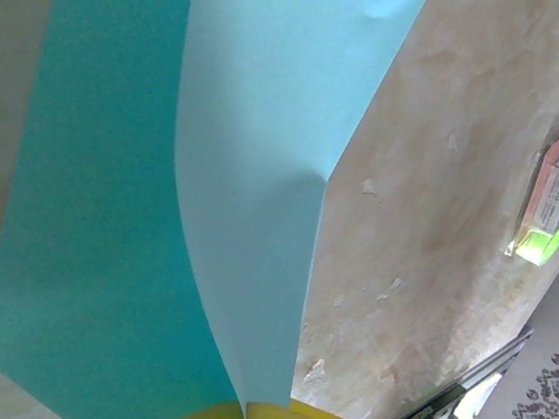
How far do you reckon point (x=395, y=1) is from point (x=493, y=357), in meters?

About 0.528 m.

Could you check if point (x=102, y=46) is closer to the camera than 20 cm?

Yes.

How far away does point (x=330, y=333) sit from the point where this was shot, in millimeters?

About 223 mm.

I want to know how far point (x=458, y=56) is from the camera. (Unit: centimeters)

About 18.1 cm.

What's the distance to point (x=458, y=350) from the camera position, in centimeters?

About 42.5 cm.

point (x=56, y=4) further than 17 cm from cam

No.

